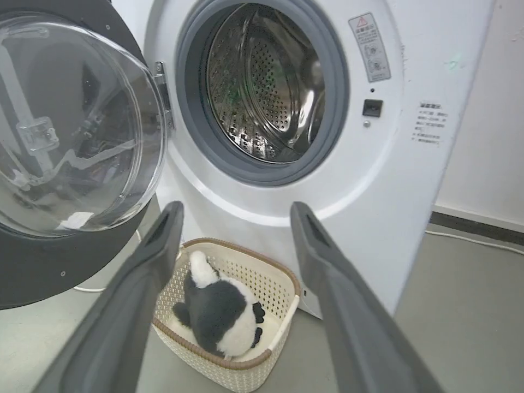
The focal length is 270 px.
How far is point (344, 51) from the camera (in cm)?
34.2
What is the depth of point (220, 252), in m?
0.65
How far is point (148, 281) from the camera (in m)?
0.08
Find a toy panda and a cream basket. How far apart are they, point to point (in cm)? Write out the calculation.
Toy panda: pixel (220, 317), depth ≈ 51.4 cm
Cream basket: pixel (264, 275), depth ≈ 59.5 cm
Gap in the image plane ≈ 11.0 cm
Depth gap = 59.5 − 51.4 = 8.1 cm
Distance = √(gap in the image plane² + depth gap²) = √(11.0² + 8.1²) = 13.7 cm
